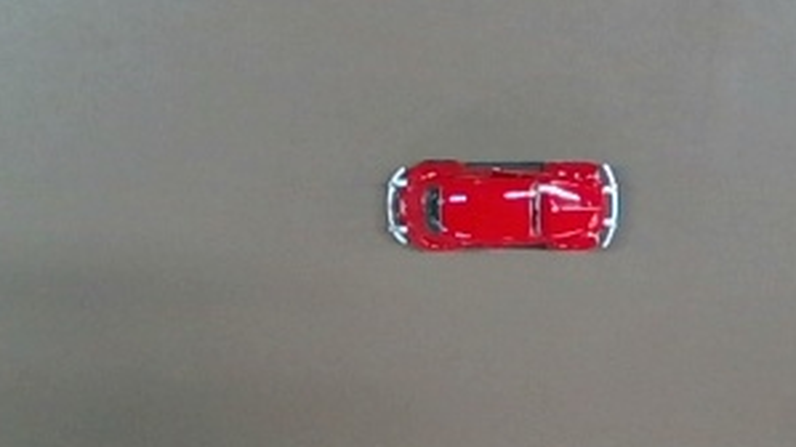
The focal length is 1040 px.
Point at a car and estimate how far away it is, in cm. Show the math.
Location: (448, 206)
Endpoints: (387, 204), (618, 204)
Apparent span = 618 − 387 = 231 px
Actual span ≈ 11.8 cm
Distance from the camera = focal length × actual span ÷ apparent span = 1040 × 11.8 ÷ 231 = 53.1 cm
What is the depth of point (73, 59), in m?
0.53
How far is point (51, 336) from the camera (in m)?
0.55
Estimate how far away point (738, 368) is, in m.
0.55
